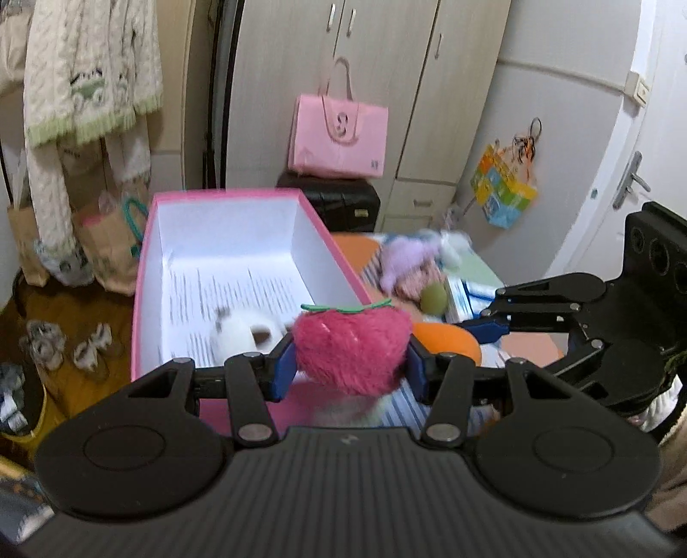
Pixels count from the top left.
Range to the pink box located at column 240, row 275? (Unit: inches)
16.8 in

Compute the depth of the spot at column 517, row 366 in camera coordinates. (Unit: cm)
8.9 cm

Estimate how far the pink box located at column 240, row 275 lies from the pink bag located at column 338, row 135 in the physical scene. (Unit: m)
0.726 m

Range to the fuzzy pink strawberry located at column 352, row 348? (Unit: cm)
12.6 cm

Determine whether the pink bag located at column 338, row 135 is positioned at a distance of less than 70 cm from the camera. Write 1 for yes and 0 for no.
0

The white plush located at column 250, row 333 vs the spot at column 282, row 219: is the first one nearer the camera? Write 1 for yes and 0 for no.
1

